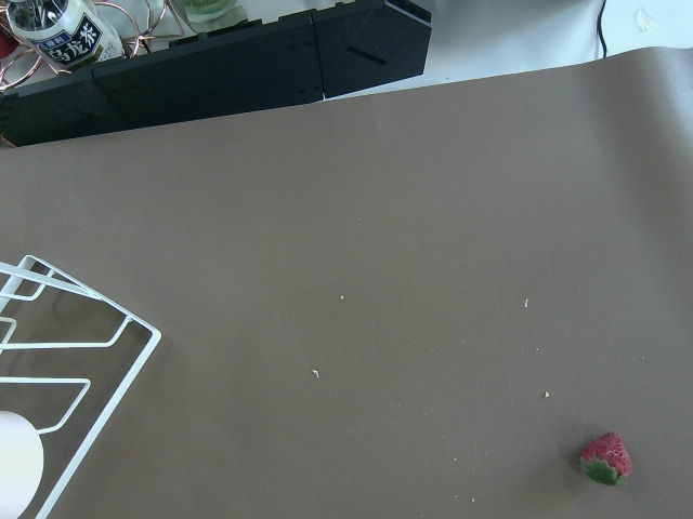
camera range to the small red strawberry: 0.346 metres.
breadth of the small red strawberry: 0.032 metres.
